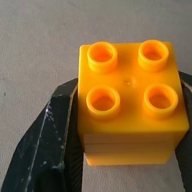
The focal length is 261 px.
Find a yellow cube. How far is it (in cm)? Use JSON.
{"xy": [130, 102], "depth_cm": 7.8}
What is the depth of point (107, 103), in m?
0.08
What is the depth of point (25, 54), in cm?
14.1
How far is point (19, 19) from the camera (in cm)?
15.2
